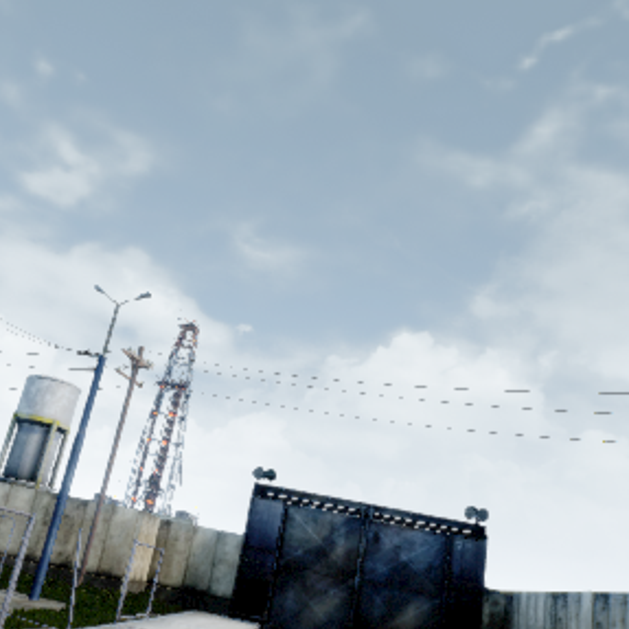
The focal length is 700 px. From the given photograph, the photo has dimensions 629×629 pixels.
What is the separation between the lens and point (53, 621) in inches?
656

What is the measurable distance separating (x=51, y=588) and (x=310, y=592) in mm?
12555

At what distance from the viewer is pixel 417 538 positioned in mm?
33472

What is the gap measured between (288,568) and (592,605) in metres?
14.8

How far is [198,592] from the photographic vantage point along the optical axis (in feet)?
106

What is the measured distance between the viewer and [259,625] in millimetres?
31089

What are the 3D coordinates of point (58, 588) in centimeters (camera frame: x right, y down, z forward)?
(-916, 970, 2422)

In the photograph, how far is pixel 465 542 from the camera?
33309 mm

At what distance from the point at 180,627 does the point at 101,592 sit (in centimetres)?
712

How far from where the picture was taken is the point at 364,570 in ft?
108

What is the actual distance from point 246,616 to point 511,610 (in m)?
11.6

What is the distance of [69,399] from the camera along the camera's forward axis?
2025 inches

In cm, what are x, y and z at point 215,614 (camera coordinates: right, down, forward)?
(-466, 1368, 3180)

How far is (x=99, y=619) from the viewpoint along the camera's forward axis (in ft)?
63.6

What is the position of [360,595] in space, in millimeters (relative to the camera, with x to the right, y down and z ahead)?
(1896, 12878, 32572)

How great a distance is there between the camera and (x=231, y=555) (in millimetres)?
33053
